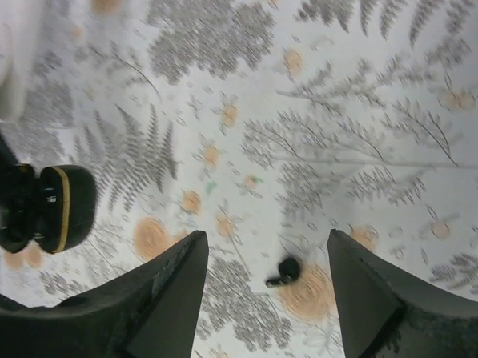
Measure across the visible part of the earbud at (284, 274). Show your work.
True size ≈ 2.7 cm
Opposite edges: (272, 287), (298, 261)
Size in the image = √((298 - 272)² + (287 - 261)²) = 37 px
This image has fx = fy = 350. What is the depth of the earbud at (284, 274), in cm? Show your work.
Distance = focal length × true size / size in the image = 350 × 2.7 / 37 = 25.5 cm
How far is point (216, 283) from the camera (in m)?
0.28
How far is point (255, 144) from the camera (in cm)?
25.9
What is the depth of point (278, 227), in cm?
25.2
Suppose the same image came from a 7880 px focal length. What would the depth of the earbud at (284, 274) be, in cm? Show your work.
Distance = focal length × true size / size in the image = 7880 × 2.7 / 37 = 575.0 cm
